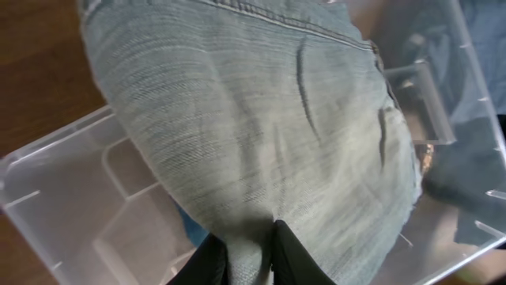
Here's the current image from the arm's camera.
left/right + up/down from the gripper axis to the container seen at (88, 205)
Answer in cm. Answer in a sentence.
To line the gripper up with the container seen at (88, 205) in its own frame, it should move 20.9 centimeters left and 14.0 centimeters down.
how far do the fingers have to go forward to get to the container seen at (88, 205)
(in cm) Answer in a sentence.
In the gripper's forward direction, the gap from the tips to the container seen at (88, 205) measures 18.3 centimeters.
